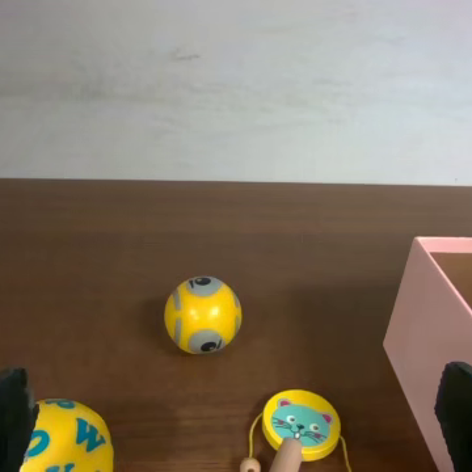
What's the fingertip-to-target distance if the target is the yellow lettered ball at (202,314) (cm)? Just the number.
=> 21.2
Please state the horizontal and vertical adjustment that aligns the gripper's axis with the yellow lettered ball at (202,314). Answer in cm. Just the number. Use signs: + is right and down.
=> (-2.6, 11.1)
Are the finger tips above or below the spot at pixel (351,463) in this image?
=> above
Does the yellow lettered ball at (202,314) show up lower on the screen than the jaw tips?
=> no
